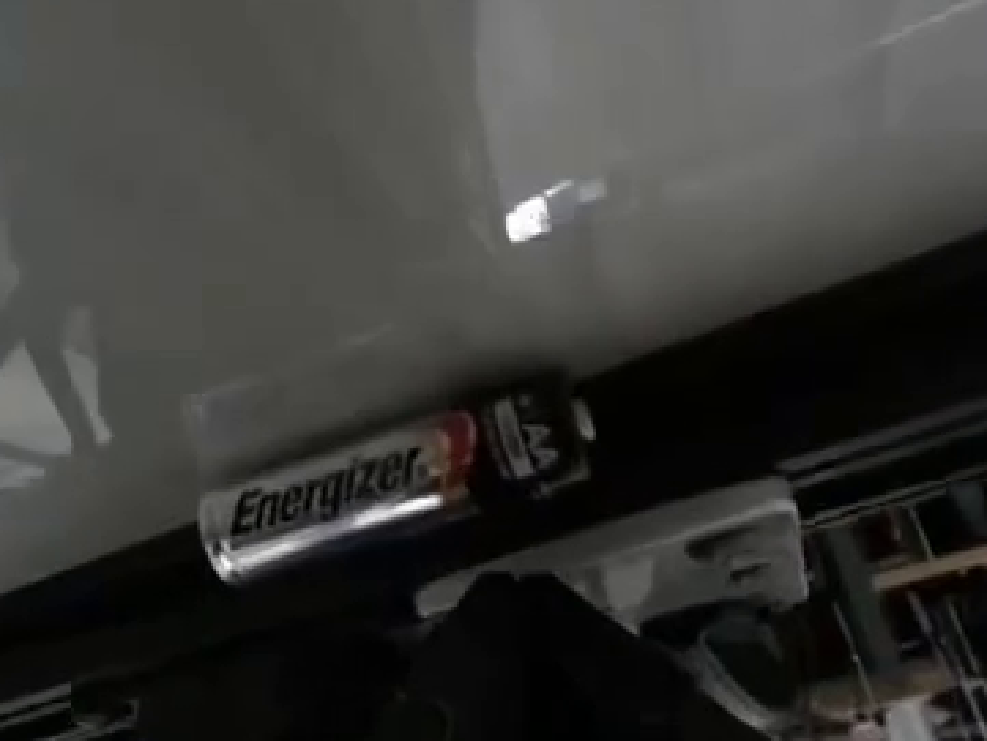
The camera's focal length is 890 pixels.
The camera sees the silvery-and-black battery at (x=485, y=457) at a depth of 10 centimeters.
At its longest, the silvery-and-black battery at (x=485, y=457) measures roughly 5 centimeters.
